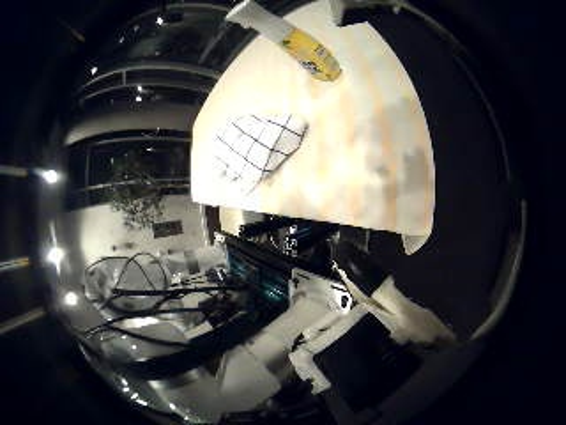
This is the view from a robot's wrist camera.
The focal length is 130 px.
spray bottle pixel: spray bottle not found
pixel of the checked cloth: (257, 146)
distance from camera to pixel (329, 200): 26.4 centimeters
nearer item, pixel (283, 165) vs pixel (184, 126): pixel (283, 165)
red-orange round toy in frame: no
